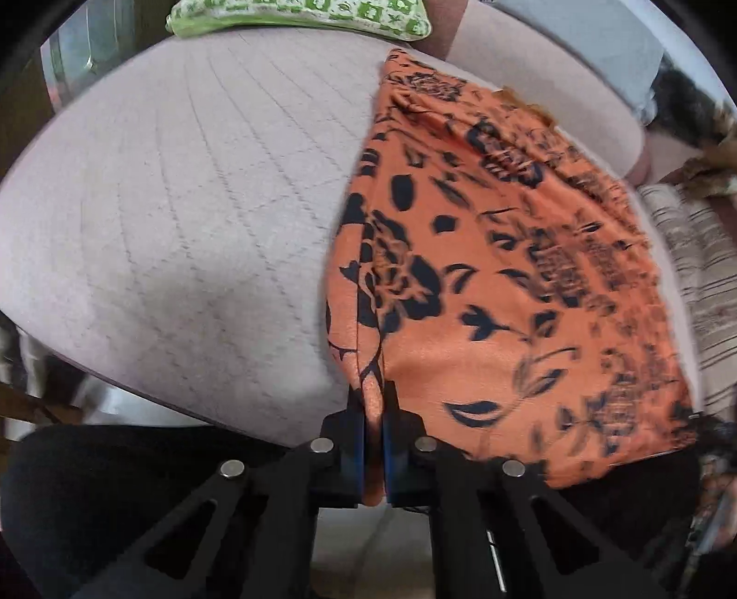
> How far from the camera would you say the pale quilted mattress at <192, 192> is? [metres] Return JSON.
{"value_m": 0.136}
> The spot at pixel <296, 270> is how far from the pale quilted mattress at <192, 192>? [metres] Return JSON.
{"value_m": 0.084}
> Give me the range from the camera to the spot at pixel <507, 154>. [metres] Return JSON.
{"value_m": 0.210}
> Which has the lower depth value, the spot at pixel <302, 430> or the spot at pixel <296, 270>? Return JSON.
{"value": "spot at pixel <302, 430>"}
> What is the distance between the camera and the spot at pixel <426, 408>? [metres] Return JSON.
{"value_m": 0.121}
> what's the real distance the spot at pixel <426, 408> to the spot at pixel <597, 232>
[metres] Return JSON.
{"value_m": 0.270}
> Camera-wise, the spot at pixel <360, 312> or the spot at pixel <400, 453>, which is closer? Return JSON.
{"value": "spot at pixel <400, 453>"}
